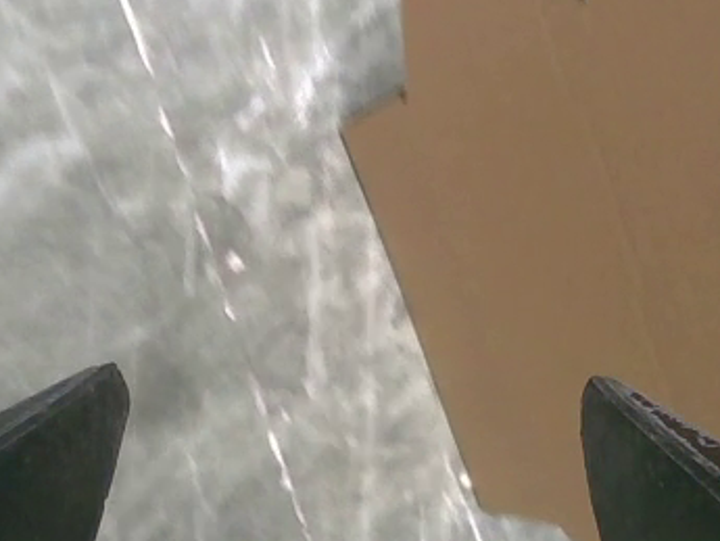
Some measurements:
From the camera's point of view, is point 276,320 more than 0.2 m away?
Yep.

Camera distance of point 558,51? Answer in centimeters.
24

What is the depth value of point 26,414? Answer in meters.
0.12

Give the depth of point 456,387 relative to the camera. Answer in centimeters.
34

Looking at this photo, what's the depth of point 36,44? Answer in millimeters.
278

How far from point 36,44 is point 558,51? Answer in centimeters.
17

